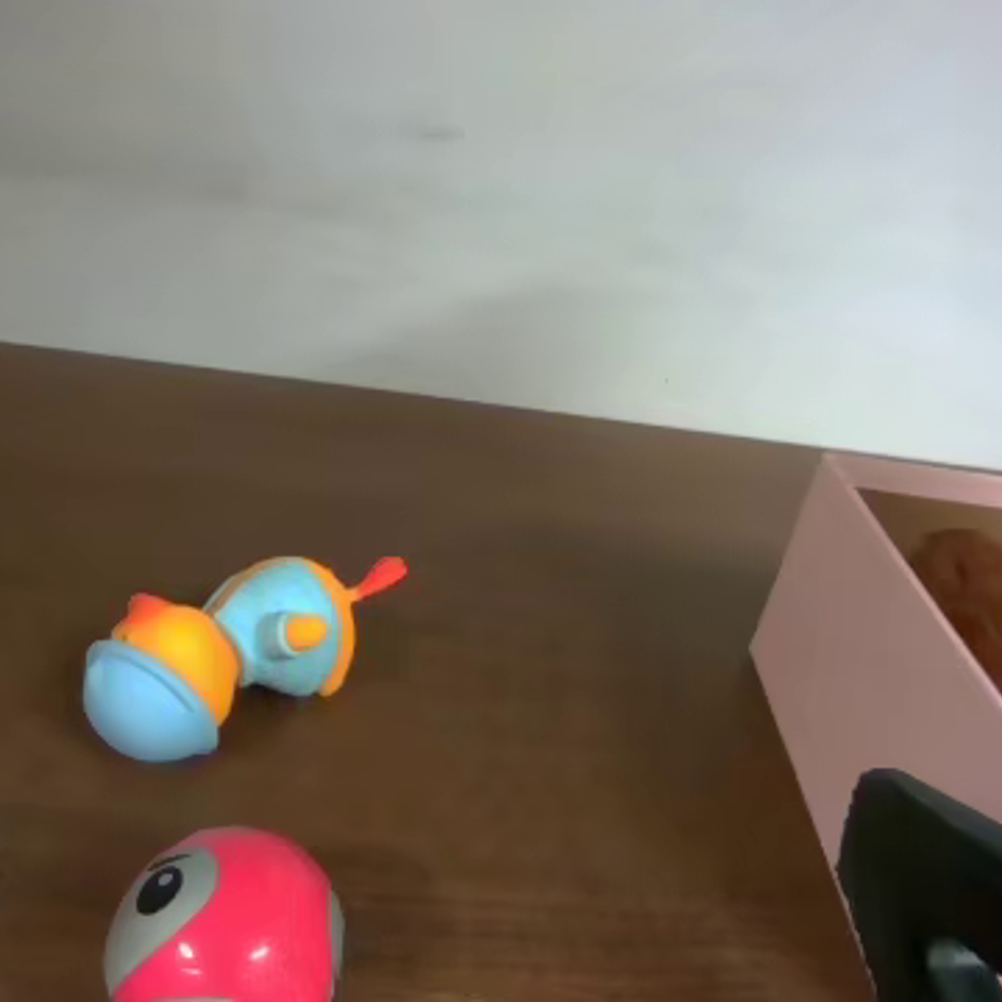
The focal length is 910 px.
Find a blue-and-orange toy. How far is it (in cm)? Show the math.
Pixel: (268, 638)
Endpoints: (85, 696), (351, 625)
Size in the image = sqrt((351 - 85)^2 + (696 - 625)^2) = 275 px
Physical size: about 9.7 cm
Distance = focal length * physical size / size in the image = 910 * 9.7 / 275 = 32.1 cm
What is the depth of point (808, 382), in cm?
61.1
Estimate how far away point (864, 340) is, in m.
0.59
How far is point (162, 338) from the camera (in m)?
0.63
